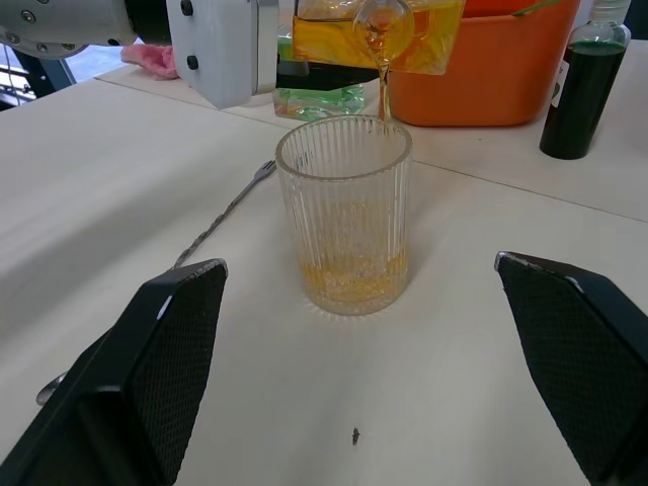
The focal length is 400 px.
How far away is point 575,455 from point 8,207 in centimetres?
44.6

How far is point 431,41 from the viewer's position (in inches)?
8.33

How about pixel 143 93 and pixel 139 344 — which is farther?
pixel 143 93

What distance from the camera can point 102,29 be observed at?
18.3cm

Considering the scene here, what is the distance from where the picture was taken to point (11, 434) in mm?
195

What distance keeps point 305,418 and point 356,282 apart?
0.073m

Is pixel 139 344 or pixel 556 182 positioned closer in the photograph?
pixel 139 344

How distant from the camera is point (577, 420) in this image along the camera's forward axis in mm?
72

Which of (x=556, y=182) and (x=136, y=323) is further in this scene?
(x=556, y=182)

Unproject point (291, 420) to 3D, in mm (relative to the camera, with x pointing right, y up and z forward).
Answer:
(-16, -87, 189)

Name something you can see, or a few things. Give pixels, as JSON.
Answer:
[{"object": "glass", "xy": [344, 214]}]

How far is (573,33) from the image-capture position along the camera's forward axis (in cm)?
29.1

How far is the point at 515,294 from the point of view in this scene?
3.73 inches

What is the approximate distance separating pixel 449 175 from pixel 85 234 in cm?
30.3

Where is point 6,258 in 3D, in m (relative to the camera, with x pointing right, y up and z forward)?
(-0.246, -0.016, 0.302)

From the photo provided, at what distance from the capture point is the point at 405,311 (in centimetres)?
23.4

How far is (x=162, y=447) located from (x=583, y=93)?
0.356 meters

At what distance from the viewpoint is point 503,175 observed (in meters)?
0.326
